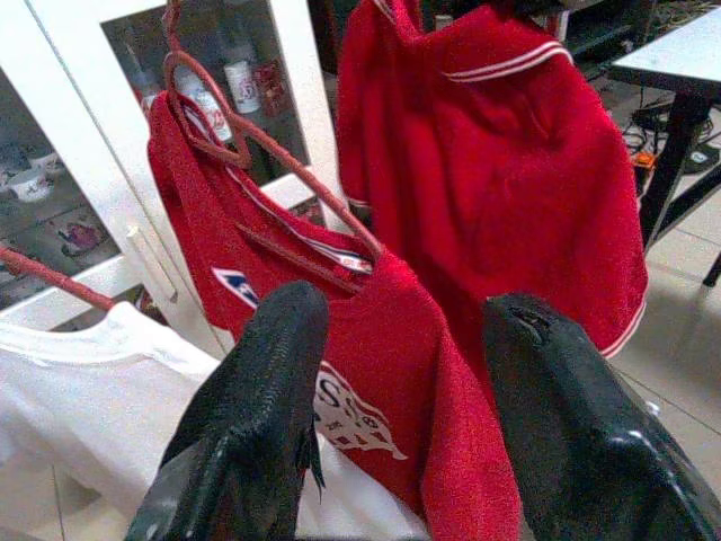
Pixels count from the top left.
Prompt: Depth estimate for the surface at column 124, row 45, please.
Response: 64.2 centimetres.

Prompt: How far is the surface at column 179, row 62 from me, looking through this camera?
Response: 26.7 centimetres.

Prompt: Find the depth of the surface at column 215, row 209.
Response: 32.1 centimetres.

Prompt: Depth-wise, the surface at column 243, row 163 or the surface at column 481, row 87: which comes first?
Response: The surface at column 243, row 163.

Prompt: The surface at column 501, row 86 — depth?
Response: 33.5 centimetres.

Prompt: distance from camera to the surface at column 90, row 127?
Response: 63.9 centimetres.

